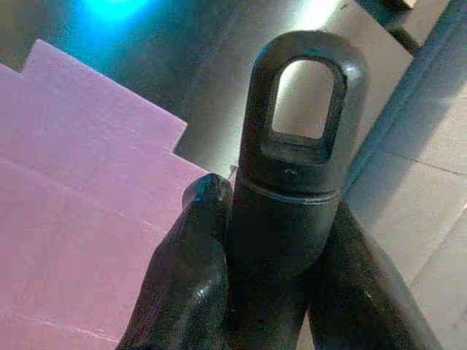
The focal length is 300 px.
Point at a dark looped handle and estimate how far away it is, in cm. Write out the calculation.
Position in the image: (286, 163)
Edge pixels: (247, 104), (358, 121)
Apparent size = √((358 − 247)² + (121 − 104)²) = 112 px
True size ≈ 2.2 cm
Distance = focal length × true size ÷ apparent size = 300 × 2.2 ÷ 112 = 5.9 cm
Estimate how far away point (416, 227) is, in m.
0.369
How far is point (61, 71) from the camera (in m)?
0.247
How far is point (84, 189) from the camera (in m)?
0.278
